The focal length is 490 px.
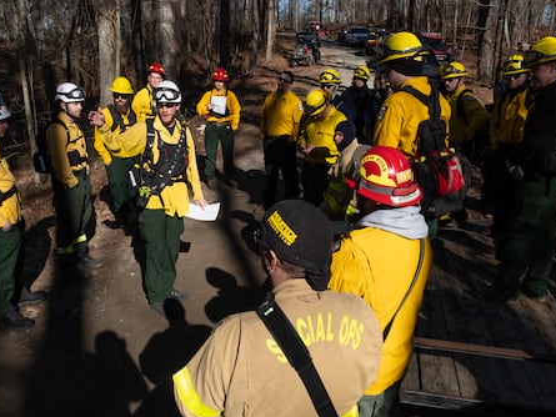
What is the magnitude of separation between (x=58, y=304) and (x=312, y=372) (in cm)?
456

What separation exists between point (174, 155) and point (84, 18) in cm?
753

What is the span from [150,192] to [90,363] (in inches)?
66.3

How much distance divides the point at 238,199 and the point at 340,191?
432cm

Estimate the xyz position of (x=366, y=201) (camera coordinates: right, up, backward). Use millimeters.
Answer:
(467, 36, -2598)

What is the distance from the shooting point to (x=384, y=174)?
2529mm

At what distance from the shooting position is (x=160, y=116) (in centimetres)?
476

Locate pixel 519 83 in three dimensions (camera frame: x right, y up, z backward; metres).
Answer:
(2.62, 1.37, -5.43)

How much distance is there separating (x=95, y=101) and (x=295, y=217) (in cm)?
2194

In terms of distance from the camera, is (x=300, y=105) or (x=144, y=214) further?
(x=300, y=105)

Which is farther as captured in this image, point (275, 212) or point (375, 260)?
point (375, 260)

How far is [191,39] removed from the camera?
37.8 metres

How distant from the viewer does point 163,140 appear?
15.7 feet

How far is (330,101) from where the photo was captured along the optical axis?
6597mm

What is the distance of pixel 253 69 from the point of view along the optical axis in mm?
22333

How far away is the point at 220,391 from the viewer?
64.4 inches

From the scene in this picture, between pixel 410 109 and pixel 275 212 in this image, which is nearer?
pixel 275 212

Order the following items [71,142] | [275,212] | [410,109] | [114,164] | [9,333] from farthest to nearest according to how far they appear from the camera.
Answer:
[114,164] → [71,142] → [9,333] → [410,109] → [275,212]

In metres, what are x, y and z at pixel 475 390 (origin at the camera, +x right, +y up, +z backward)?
(1.48, -1.37, -3.73)

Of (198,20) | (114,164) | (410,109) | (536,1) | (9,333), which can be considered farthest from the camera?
(198,20)

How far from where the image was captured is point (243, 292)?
5.76 m

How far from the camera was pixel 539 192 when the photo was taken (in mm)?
4335

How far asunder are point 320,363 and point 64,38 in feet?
43.5
